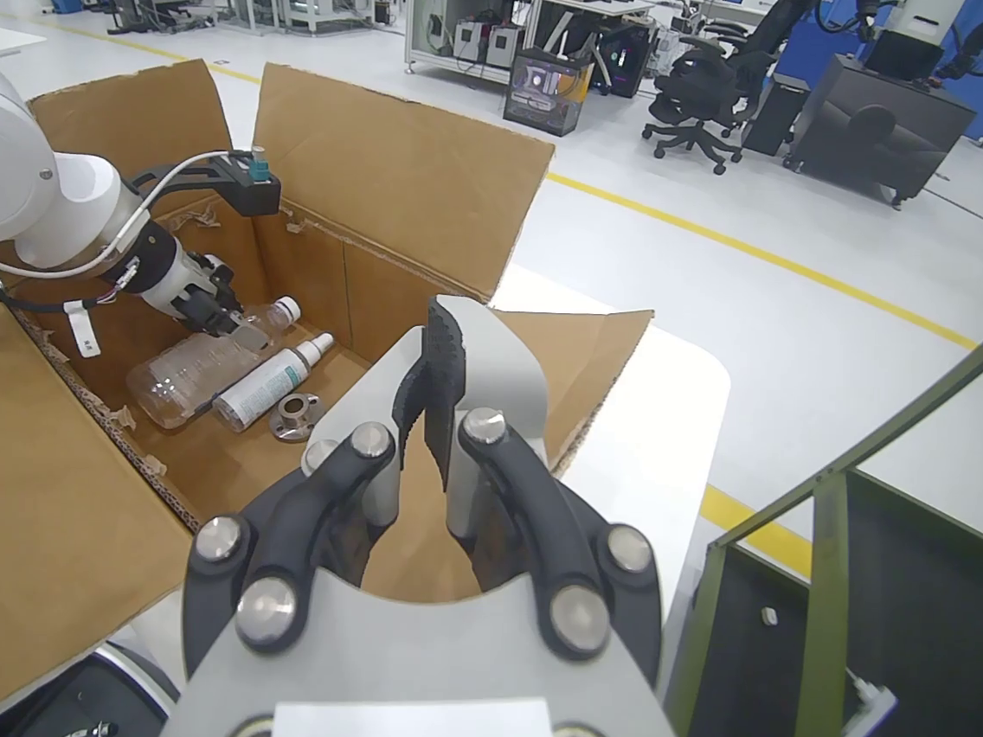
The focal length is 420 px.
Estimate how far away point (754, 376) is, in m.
1.364
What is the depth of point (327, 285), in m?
0.447
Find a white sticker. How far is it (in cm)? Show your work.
Location: (80, 322)
Edges: (73, 301), (92, 357)
Apparent size = sqrt((92 - 73)^2 + (357 - 301)^2) = 59 px
Physical size ≈ 3.6 cm
Distance = focal length * physical size / apparent size = 420 * 3.6 / 59 = 25.6 cm
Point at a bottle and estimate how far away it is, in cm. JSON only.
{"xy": [176, 385], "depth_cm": 39.8}
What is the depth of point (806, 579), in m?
0.888
